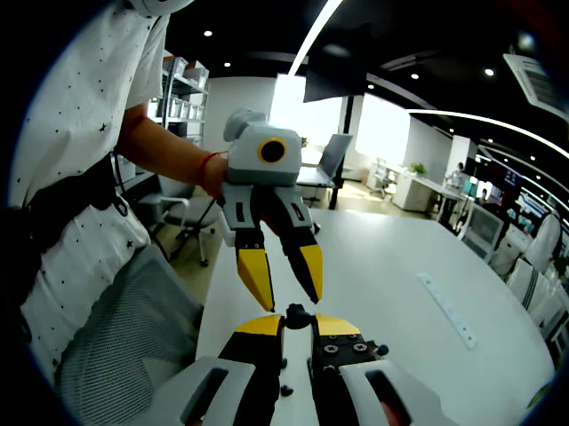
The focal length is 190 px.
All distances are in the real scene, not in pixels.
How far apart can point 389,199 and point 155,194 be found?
4401mm

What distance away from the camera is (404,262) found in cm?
53.4

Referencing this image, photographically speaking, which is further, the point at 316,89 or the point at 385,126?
the point at 385,126

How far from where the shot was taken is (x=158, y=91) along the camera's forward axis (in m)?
1.05

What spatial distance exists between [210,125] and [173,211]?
323.7 cm

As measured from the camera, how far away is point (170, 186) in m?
1.24

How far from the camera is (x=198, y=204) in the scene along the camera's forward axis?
1.47 meters

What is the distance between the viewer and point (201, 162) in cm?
26.1

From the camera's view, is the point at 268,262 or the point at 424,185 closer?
the point at 268,262

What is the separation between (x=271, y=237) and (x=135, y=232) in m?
0.40

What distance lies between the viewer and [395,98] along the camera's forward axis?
3.67 m

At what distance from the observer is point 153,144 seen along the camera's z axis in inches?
9.27

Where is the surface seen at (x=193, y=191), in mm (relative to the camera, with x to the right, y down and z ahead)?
(-954, -339, 1600)

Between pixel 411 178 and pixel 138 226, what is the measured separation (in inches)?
160.51

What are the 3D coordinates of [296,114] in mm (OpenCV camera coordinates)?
(68, -2504, 3689)

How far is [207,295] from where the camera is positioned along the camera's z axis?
13.39 inches
